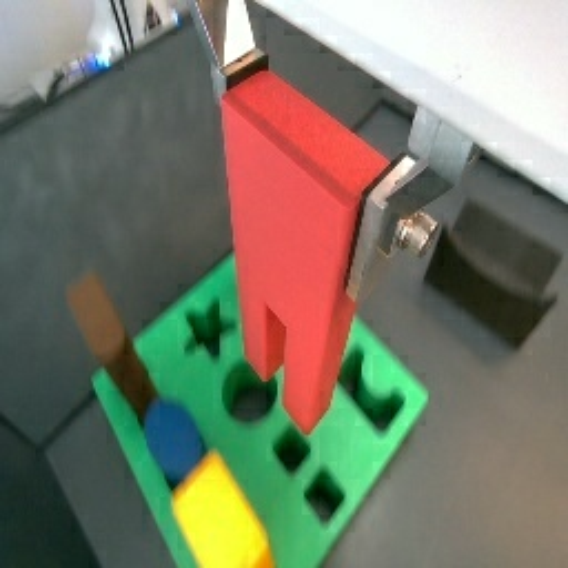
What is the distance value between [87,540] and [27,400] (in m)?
0.122

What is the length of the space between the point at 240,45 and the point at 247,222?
5.6 centimetres

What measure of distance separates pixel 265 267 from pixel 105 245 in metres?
0.290

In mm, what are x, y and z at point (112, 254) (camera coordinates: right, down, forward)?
(-187, -27, 391)

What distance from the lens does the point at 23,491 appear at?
0.977ft

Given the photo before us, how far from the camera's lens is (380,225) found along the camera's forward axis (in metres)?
0.107

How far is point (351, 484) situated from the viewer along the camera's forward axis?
0.287 meters

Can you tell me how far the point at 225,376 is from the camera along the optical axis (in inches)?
13.24

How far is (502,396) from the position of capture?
371 millimetres

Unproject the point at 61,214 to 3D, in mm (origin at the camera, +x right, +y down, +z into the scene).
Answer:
(-228, -57, 363)

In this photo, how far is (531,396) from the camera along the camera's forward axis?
0.369 meters

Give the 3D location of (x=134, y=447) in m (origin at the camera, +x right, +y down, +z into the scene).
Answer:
(-0.125, 0.105, 0.300)

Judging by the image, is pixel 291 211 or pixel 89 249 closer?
pixel 291 211

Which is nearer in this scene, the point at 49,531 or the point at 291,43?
the point at 49,531

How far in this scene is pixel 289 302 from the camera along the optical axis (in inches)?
6.45

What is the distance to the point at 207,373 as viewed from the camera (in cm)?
33.8

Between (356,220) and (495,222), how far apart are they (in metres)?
0.418

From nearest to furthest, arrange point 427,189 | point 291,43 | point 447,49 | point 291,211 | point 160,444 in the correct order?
point 447,49 < point 427,189 < point 291,211 < point 160,444 < point 291,43

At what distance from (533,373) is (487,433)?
3.36 inches

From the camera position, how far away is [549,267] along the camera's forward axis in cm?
41.7

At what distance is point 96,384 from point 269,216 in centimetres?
27.0

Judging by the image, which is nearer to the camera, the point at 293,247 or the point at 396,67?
the point at 396,67

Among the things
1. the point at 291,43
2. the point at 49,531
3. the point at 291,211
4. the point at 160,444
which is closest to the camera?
the point at 291,211
